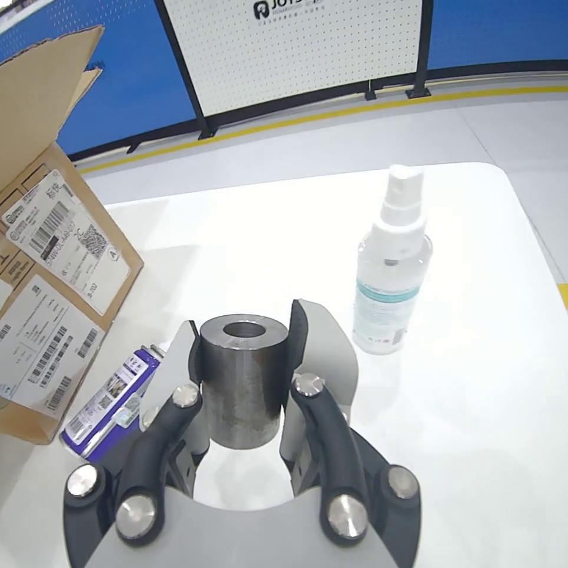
Compute the real length of the white label located at [50, 225].
A: 71 mm
B: 130 mm

B: 130 mm

Find the true width of the small white plastic bottle located at [396, 253].
A: 19 mm
B: 39 mm

B: 39 mm

In this picture, how far from the camera is the short steel cylinder located at [241, 348]?
A: 45 mm
B: 100 mm

B: 100 mm

The small white plastic bottle located at [396, 253] — depth?
A: 152 mm
B: 77 mm

A: 152 mm

